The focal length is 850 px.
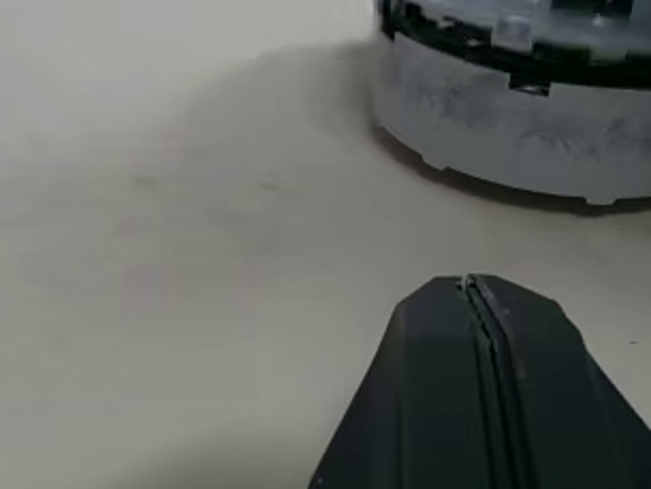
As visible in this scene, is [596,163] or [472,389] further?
[596,163]

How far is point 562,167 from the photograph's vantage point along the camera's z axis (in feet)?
0.545

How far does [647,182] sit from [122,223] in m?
0.103

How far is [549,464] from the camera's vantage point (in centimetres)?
6.3

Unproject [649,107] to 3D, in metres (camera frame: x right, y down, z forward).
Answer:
(0.062, -0.026, 0.157)

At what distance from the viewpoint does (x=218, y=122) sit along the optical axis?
189 millimetres

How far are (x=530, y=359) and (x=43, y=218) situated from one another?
106 mm

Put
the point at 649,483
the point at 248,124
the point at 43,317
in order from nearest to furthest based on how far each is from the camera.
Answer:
the point at 649,483 → the point at 43,317 → the point at 248,124

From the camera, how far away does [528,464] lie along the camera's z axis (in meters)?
0.063

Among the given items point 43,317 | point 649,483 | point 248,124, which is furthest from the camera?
point 248,124

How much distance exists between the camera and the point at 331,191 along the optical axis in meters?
0.170

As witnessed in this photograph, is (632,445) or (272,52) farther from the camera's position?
(272,52)

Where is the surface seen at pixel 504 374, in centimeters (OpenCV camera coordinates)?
(1.5, 1.1, 7.2)

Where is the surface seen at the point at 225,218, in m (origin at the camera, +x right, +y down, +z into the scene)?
(-0.018, -0.005, 0.159)

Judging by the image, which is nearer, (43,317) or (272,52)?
(43,317)

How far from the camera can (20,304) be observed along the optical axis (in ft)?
0.441

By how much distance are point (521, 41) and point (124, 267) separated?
81 millimetres

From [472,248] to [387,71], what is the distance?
4.3 cm

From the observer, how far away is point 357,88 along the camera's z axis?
0.208 meters

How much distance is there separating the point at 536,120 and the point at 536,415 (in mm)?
103

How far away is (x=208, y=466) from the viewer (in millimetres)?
106

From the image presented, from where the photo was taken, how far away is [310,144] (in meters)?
0.185
